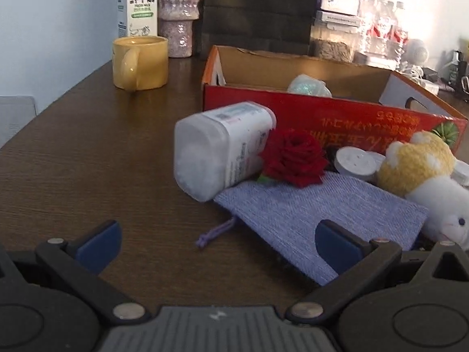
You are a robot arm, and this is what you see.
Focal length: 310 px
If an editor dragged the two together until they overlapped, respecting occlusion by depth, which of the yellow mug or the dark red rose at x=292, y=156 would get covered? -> the yellow mug
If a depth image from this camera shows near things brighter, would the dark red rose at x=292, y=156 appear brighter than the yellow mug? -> yes
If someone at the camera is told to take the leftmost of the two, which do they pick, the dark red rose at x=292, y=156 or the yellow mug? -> the yellow mug
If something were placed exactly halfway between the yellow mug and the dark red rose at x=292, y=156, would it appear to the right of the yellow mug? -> yes
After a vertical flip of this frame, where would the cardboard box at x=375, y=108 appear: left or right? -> right
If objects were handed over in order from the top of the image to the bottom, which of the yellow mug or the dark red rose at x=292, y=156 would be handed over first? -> the yellow mug
